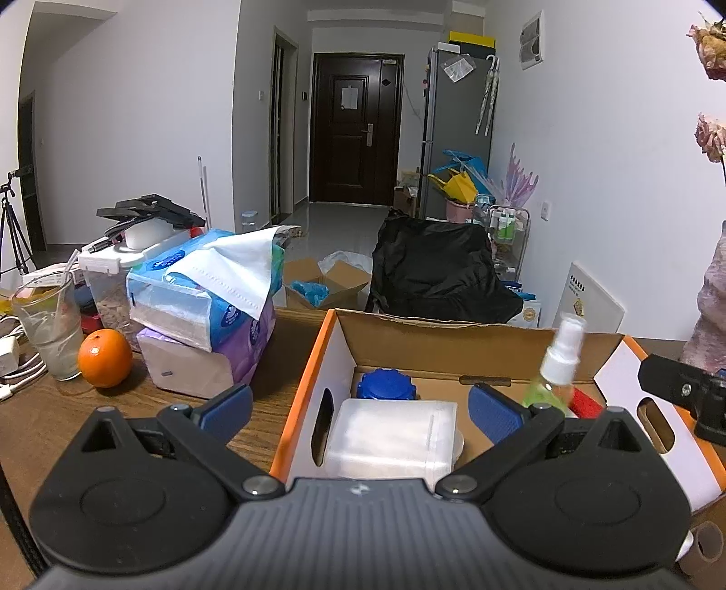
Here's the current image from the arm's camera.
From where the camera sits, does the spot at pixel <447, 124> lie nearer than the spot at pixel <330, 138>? yes
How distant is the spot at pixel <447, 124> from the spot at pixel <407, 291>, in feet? 5.9
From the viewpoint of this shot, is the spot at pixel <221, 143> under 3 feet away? no
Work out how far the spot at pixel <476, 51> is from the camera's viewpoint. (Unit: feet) 6.9
